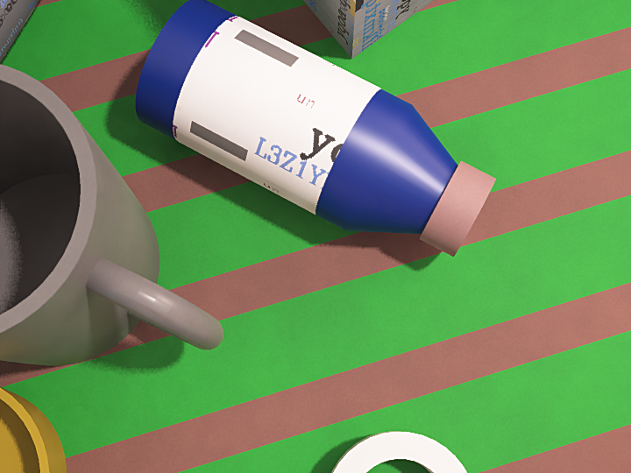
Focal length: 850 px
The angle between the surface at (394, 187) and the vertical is 54°.
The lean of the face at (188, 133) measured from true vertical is 21°.
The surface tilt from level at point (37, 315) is 89°.
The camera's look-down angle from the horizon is 77°.
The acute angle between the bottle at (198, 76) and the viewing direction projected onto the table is 58°.
